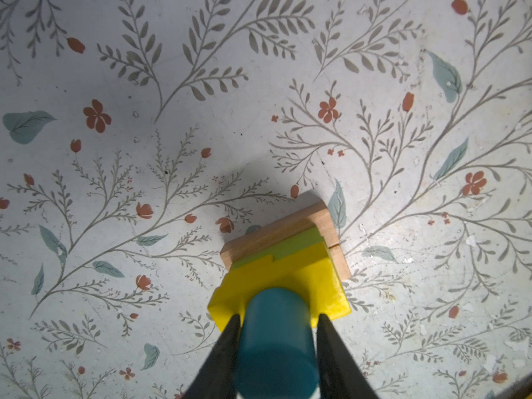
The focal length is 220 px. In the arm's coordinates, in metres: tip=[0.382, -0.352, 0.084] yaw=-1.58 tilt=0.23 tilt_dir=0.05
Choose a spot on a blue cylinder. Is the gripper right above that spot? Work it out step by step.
Blue cylinder: pixel (276, 364)
Going straight down, the gripper lands at: (276, 329)
Error right in the picture ≈ 0.000 m
Error up in the picture ≈ 0.005 m (as if seen from straight overhead; perspective puts the point's pixel below the landing spot)
Picture right, in the arm's axes = (cos(yaw), sin(yaw)) = (cos(-1.58), sin(-1.58)) = (-0.009, -1.000)
Picture up, in the arm's axes = (-sin(yaw), cos(yaw)) = (1.000, -0.009)
Move = error right × picture right + error up × picture up = 0.000 × (-0.009, -1.000) + 0.005 × (1.000, -0.009) = (0.005, 0.000) m
Target = tip + move = (0.382, -0.352) + (0.005, 0.000) = (0.387, -0.352) m
Distance to move = √(0.005² + 0.000²) = 0.005 m
Lined up (within 0.02 m)? 0.005 < 0.02, so yes
